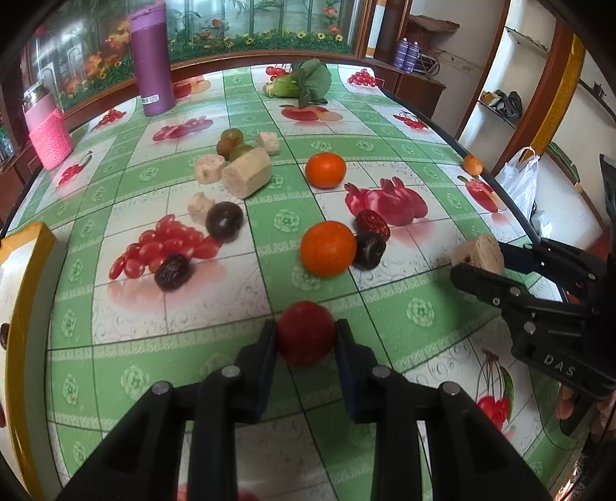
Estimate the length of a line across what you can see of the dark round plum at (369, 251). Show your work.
Actual span: about 2.5 cm
Opposite edges: (367, 270), (372, 231)
Span in pixels = sqrt((372 - 367)^2 + (270 - 231)^2) = 39 px
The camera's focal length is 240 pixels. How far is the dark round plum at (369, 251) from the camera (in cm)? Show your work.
Distance from the camera = focal length * actual span / span in pixels = 240 * 2.5 / 39 = 15.4 cm
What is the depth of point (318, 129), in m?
0.267
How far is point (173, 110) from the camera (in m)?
0.296
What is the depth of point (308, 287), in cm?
15.1
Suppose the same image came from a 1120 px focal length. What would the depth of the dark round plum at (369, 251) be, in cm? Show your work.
Distance from the camera = focal length * actual span / span in pixels = 1120 * 2.5 / 39 = 71.8 cm
